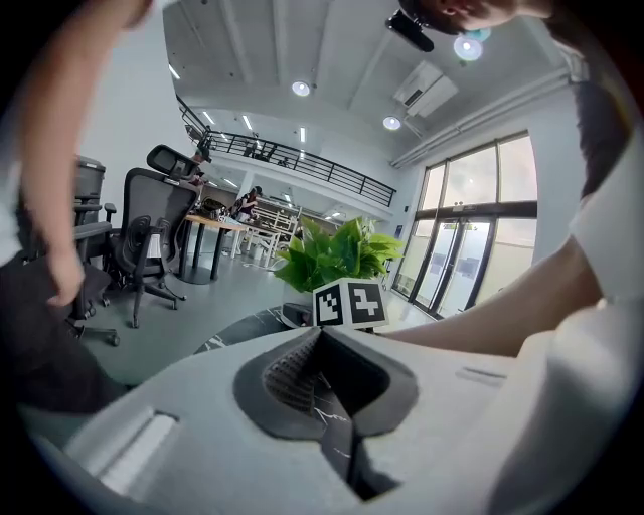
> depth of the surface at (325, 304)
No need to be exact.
0.2 metres
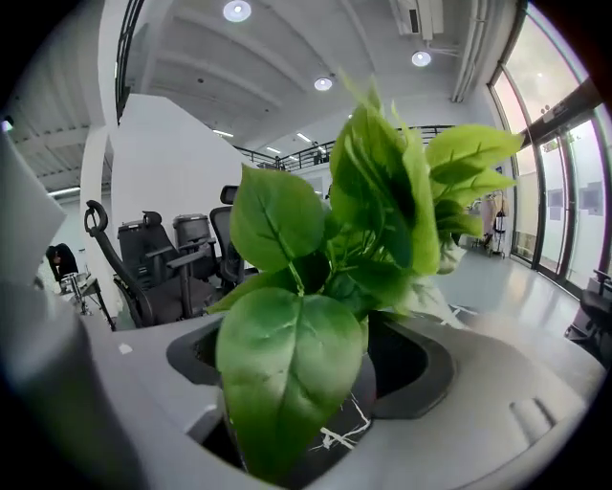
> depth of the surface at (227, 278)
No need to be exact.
1.1 metres
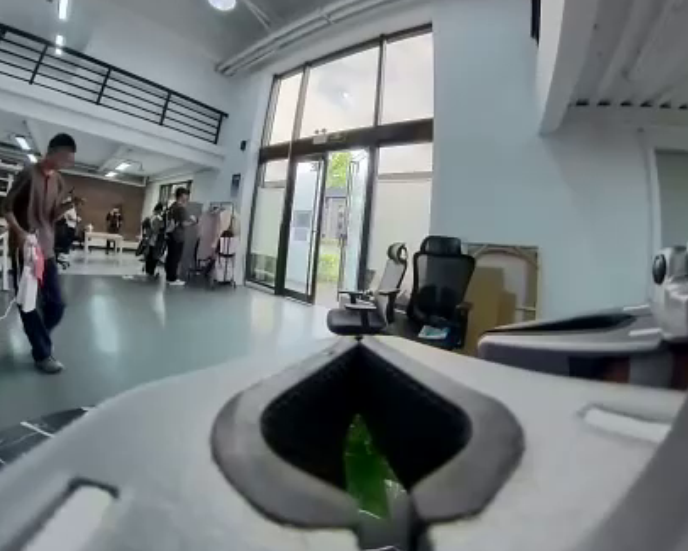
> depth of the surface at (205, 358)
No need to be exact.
2.2 metres
